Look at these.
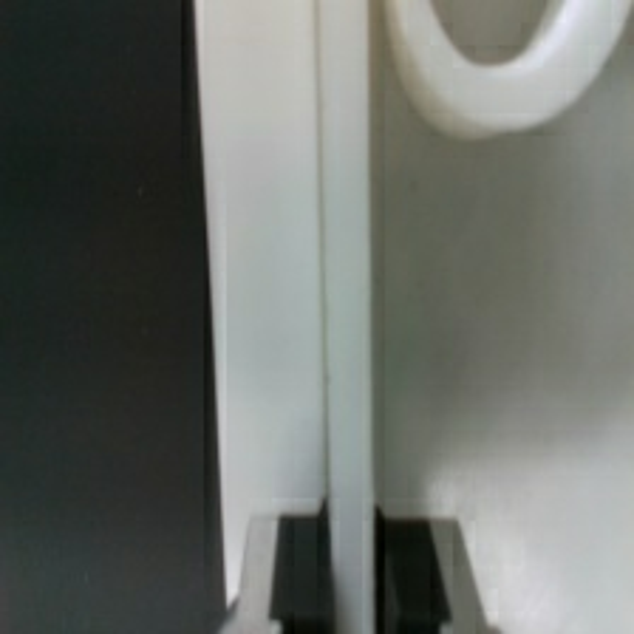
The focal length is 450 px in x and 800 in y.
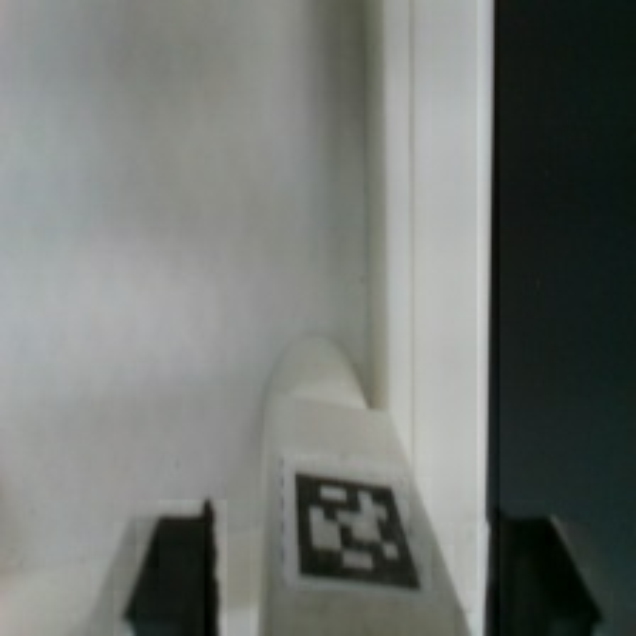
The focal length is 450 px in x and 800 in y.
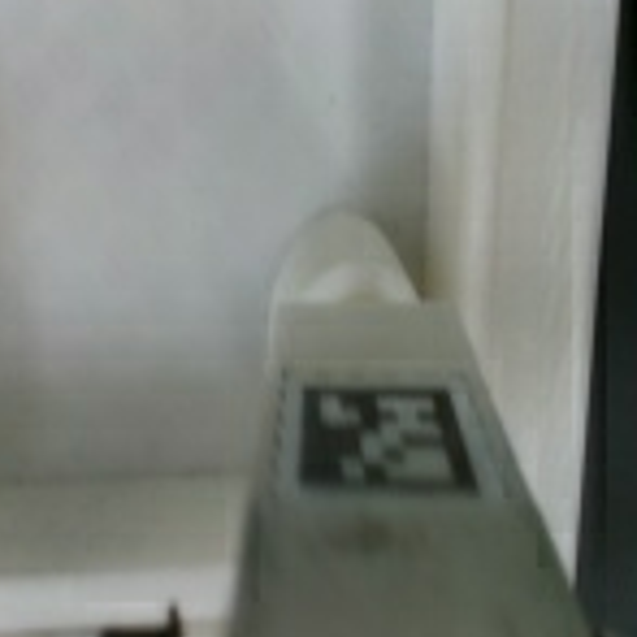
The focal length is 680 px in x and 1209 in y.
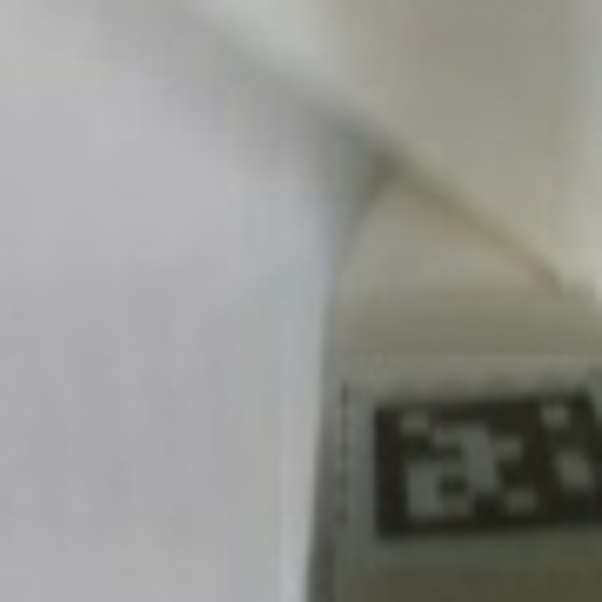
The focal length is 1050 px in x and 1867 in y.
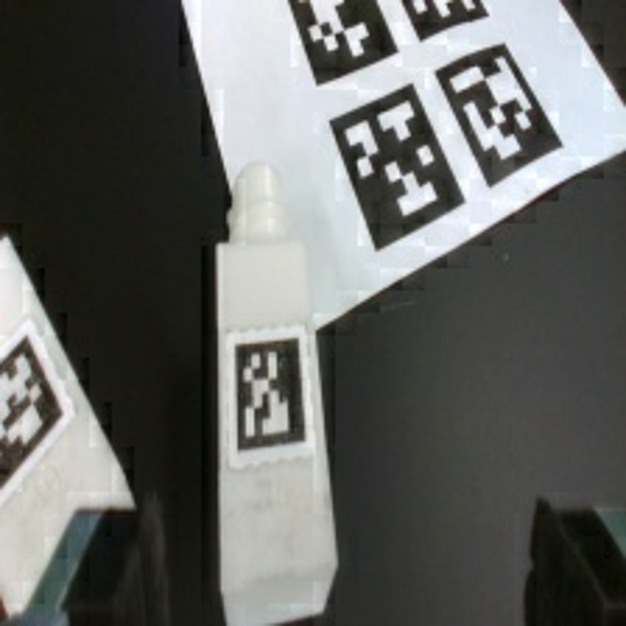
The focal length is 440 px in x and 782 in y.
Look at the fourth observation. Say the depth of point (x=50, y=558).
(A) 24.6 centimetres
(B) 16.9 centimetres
B

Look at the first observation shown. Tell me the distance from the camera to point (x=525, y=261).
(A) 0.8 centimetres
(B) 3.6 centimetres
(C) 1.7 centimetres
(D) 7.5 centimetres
D

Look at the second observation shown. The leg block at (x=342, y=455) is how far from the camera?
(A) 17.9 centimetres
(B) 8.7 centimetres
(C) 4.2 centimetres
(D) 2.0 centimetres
B

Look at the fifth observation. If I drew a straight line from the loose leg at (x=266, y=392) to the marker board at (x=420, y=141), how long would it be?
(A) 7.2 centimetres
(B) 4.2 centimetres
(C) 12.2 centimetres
C

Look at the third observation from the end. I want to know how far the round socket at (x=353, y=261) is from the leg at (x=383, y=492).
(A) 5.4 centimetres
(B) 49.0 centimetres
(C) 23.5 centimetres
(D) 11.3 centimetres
A

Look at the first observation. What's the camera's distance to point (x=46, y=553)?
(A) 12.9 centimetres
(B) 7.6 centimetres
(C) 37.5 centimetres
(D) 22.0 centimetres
A

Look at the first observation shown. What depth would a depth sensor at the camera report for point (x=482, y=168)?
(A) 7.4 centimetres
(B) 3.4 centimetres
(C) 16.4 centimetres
A

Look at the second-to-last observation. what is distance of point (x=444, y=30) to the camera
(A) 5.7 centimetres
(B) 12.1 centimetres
B

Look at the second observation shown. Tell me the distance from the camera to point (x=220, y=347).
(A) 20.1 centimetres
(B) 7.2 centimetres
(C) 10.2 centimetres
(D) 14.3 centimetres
D

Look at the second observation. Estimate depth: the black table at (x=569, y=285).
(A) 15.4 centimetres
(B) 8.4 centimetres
A

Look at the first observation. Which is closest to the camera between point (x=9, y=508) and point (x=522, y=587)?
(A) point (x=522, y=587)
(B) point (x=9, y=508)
A

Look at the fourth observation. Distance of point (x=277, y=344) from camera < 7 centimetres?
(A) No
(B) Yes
A

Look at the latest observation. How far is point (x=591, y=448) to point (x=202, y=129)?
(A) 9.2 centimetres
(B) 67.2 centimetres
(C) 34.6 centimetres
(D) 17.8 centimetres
D

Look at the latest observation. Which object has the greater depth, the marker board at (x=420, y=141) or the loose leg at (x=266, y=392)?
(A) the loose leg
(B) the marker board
B

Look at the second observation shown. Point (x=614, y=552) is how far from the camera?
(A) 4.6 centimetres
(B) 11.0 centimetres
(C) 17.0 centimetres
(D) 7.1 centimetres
C

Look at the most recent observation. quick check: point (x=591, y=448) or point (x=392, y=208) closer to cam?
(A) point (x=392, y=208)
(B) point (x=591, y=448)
B

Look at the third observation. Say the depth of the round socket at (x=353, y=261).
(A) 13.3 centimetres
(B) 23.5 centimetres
A

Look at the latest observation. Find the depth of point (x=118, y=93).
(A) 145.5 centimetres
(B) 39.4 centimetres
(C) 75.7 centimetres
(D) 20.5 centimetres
D

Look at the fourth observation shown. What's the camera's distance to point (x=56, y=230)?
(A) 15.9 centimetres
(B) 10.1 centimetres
A

